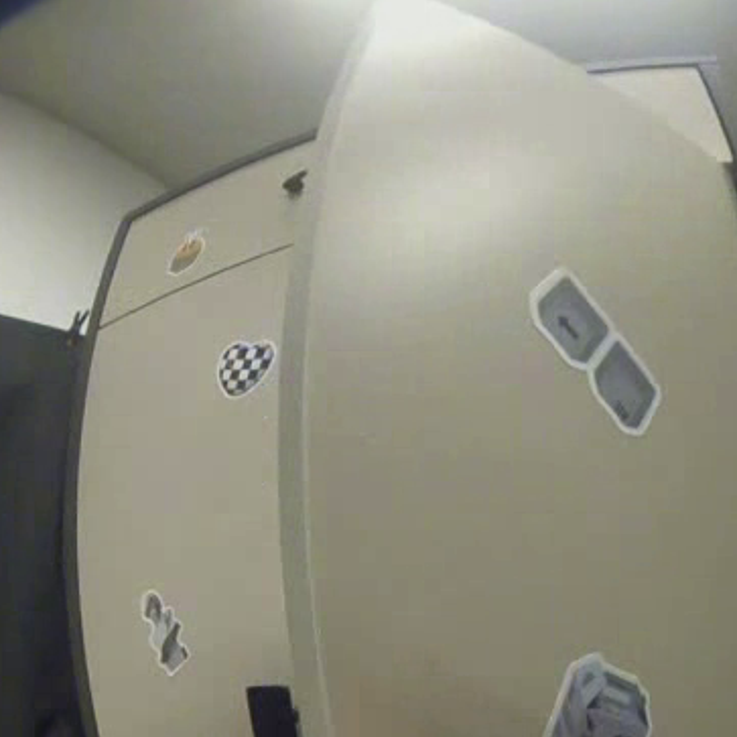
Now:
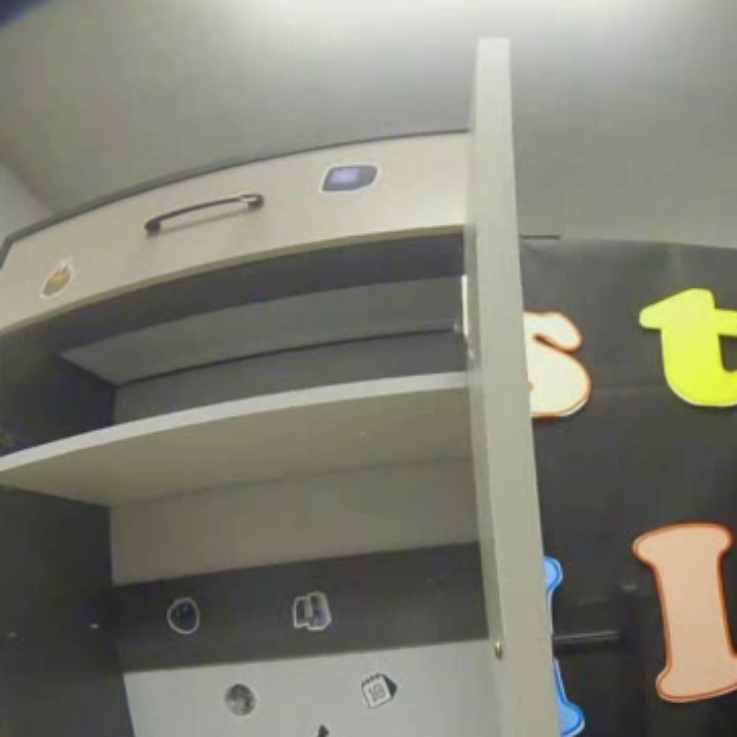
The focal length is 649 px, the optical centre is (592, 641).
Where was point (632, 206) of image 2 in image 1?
out of view
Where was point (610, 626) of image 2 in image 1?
out of view
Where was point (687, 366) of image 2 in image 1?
out of view
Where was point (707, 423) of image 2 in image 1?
out of view
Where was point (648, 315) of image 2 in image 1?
out of view
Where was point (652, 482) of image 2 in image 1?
out of view
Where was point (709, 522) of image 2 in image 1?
out of view
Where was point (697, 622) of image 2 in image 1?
out of view
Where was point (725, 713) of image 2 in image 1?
out of view
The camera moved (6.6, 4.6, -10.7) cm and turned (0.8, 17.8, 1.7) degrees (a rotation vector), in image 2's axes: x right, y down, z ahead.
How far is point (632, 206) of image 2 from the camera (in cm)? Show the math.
Match in image 1: out of view, so can't triangulate
Depth by eye ≈ 101.4 cm
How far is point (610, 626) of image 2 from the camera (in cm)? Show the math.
Match in image 1: out of view, so can't triangulate
Depth by eye ≈ 99.2 cm
